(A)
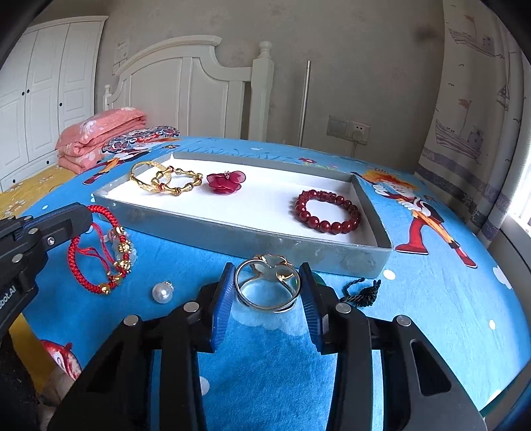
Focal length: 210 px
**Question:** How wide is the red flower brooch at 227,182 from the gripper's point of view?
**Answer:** approx. 2.7 cm

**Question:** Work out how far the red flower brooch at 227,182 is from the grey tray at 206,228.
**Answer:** approx. 10.2 cm

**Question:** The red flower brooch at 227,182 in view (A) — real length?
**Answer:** approx. 4.3 cm

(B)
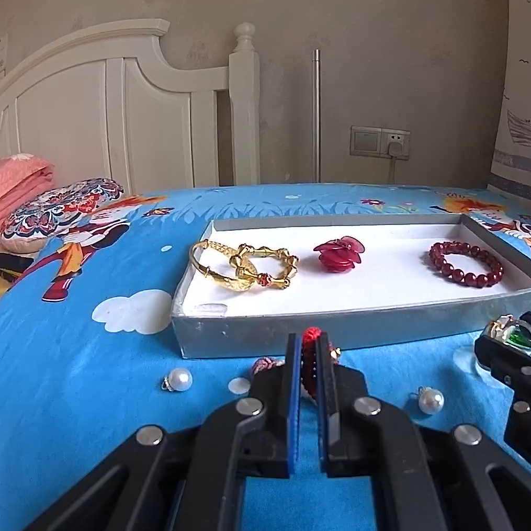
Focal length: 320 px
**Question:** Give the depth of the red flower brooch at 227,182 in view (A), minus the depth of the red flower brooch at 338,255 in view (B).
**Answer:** -3.8 cm

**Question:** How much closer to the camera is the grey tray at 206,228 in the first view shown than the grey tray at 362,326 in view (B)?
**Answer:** 4.1 cm

